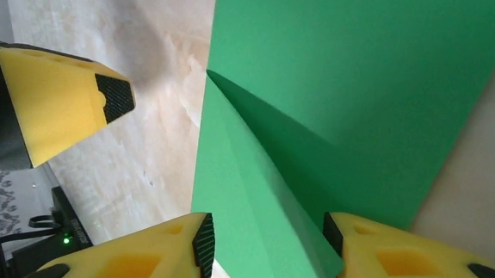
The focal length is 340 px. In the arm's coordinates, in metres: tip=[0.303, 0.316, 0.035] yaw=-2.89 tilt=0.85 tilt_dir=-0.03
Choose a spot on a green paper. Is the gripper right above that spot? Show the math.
Green paper: pixel (268, 237)
Where the gripper would land: (321, 199)
Offset right in the image ≈ -0.026 m
Offset up in the image ≈ -0.027 m
Image right, in the arm's axes = (cos(yaw), sin(yaw)) = (cos(-2.89), sin(-2.89)) = (-0.969, -0.249)
Image up, in the arm's axes = (-sin(yaw), cos(yaw)) = (0.249, -0.969)
Move = offset right * image right + offset up * image up = -0.026 * (-0.969, -0.249) + (-0.027) * (0.249, -0.969) = (0.018, 0.033) m
New position = tip + move = (0.303, 0.316) + (0.018, 0.033) = (0.321, 0.349) m
Length of the move = sqrt(0.018^2 + 0.033^2) = 0.038 m
Lined up (within 0.02 m)? 0.038 >= 0.02, so no
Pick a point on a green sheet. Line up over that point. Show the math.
Green sheet: pixel (371, 7)
Where the gripper would land: (321, 199)
Offset right in the image ≈ 0.013 m
Offset up in the image ≈ 0.060 m
Image right, in the arm's axes = (cos(yaw), sin(yaw)) = (cos(-2.89), sin(-2.89)) = (-0.969, -0.249)
Image up, in the arm's axes = (-sin(yaw), cos(yaw)) = (0.249, -0.969)
Move = offset right * image right + offset up * image up = 0.013 * (-0.969, -0.249) + 0.060 * (0.249, -0.969) = (0.002, -0.061) m
New position = tip + move = (0.303, 0.316) + (0.002, -0.061) = (0.305, 0.255) m
Length of the move = sqrt(0.002^2 + (-0.061)^2) = 0.061 m
Already lined up (within 0.02 m)? 0.061 >= 0.02, so no
